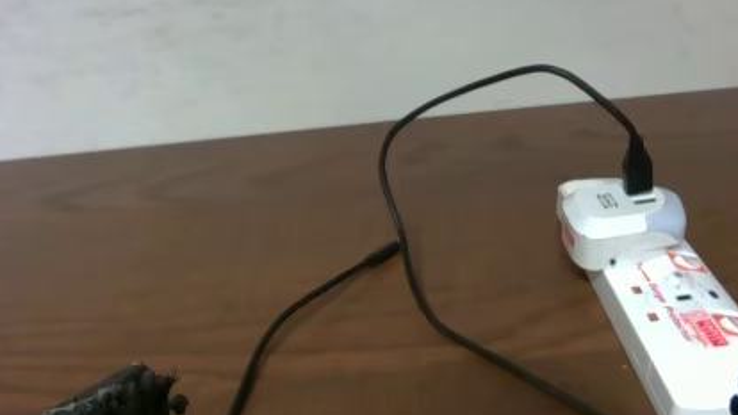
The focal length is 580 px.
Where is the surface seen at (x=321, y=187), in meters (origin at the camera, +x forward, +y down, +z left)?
(0.521, -0.018, 0.040)

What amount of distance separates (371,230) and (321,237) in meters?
0.04

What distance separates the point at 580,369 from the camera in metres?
0.30

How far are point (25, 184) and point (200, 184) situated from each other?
187mm

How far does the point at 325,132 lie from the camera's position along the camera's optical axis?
2.033 ft

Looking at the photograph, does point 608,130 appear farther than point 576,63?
No

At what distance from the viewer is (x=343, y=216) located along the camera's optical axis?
18.67 inches

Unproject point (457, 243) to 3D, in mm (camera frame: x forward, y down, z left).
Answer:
(419, 26, -65)

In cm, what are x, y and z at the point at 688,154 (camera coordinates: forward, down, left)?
(47.9, -4.7, -28.1)

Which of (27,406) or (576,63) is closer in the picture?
(27,406)

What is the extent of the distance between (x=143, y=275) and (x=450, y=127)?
318mm

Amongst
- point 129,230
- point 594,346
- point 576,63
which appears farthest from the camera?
point 576,63

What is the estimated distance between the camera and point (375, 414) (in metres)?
0.30

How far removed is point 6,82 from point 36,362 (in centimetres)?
36.1

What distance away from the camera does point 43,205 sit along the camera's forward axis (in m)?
0.56

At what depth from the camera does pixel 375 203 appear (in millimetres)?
483

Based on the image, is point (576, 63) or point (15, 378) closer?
point (15, 378)

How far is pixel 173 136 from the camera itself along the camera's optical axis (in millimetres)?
644

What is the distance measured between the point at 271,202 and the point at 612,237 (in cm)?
29.2

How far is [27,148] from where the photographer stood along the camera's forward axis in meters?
0.66

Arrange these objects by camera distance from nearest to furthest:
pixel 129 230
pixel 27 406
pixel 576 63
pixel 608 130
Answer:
1. pixel 27 406
2. pixel 129 230
3. pixel 608 130
4. pixel 576 63

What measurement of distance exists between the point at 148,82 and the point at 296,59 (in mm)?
153

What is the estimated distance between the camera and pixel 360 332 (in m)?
0.36
